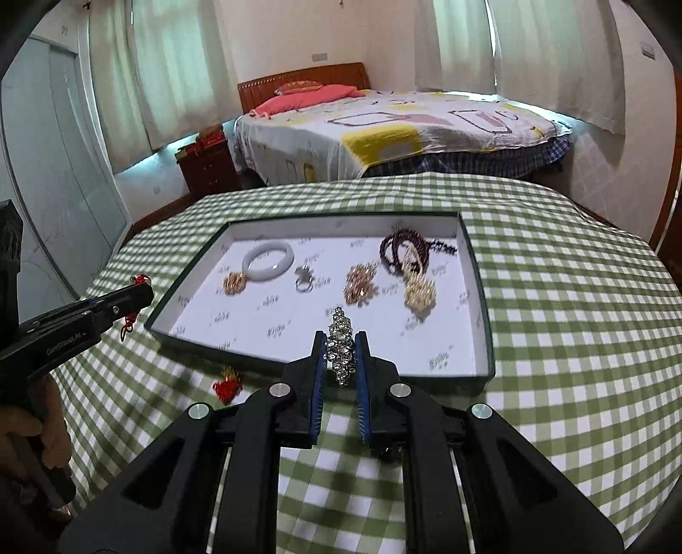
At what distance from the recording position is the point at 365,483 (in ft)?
0.439

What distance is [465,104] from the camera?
103.1 centimetres

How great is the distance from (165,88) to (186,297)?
2447mm

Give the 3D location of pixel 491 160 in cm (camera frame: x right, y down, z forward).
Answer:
(52.8, -40.3, 75.1)

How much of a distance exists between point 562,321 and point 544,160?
122.4 centimetres

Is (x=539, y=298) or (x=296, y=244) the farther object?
(x=296, y=244)

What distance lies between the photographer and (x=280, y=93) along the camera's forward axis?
1895mm

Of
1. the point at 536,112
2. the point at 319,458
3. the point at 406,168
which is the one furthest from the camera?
the point at 536,112

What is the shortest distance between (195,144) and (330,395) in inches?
91.85

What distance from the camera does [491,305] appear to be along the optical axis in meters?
0.226

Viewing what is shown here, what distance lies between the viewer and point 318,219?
340 millimetres

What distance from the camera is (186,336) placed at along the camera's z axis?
0.254 meters

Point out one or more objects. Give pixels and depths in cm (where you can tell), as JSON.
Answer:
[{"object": "rhinestone brooch", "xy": [340, 347], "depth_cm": 12.2}, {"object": "white jade bangle", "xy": [267, 260]}, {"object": "bed", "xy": [384, 128], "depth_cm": 58.4}, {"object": "ring", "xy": [304, 279]}, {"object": "dark bead bracelet", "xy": [401, 252]}]

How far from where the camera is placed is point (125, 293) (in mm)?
142

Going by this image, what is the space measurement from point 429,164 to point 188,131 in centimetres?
224.2

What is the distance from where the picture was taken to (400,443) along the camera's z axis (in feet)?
0.210

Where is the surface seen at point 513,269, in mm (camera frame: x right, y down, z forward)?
(197, -6, 254)

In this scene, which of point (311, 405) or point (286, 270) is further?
point (286, 270)
